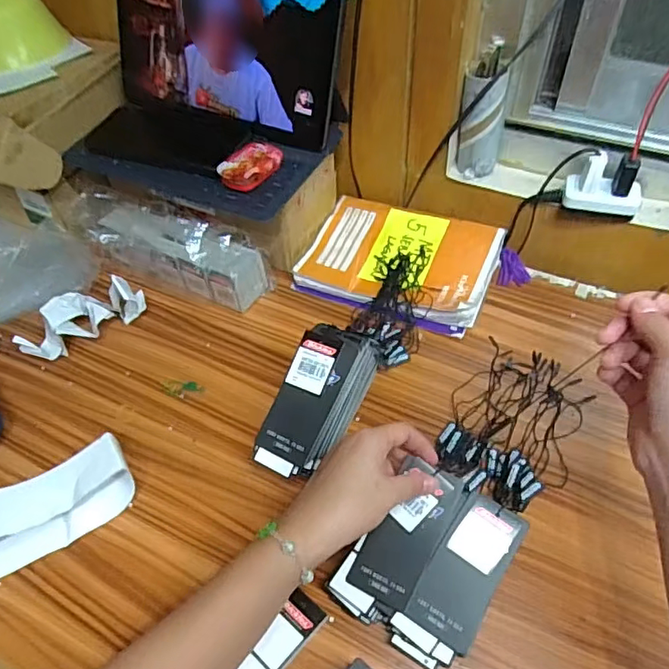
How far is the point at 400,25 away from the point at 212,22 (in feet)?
0.637

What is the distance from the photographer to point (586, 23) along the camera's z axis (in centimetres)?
55.1

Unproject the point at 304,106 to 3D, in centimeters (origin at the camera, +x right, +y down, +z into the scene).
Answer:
(-3.1, -23.1, 59.3)

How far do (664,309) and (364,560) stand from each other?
26.9 centimetres

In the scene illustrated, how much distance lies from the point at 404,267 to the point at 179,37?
0.346 metres

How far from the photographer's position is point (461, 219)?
2.152 feet

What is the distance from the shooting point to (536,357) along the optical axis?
549mm

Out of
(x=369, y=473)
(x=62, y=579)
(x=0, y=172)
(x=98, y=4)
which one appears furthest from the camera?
(x=98, y=4)

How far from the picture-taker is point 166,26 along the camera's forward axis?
63.0cm

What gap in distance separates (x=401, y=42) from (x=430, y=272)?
222mm

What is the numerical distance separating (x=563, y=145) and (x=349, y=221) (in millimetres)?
244

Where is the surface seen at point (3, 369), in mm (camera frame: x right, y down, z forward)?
(-349, 39, 570)

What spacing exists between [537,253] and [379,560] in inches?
16.06

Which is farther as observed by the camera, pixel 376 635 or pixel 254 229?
pixel 254 229

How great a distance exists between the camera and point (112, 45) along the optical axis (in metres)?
0.709

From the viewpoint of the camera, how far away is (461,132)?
0.612m

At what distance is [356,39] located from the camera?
0.558m

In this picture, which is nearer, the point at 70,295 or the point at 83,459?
the point at 83,459

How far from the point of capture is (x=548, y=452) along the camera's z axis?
47.6cm

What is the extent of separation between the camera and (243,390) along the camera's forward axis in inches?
21.54

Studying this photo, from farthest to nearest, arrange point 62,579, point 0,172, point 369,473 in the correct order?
point 0,172 > point 62,579 > point 369,473

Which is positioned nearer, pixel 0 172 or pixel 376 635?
pixel 376 635

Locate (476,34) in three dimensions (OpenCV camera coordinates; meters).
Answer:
(0.136, -0.285, 0.565)
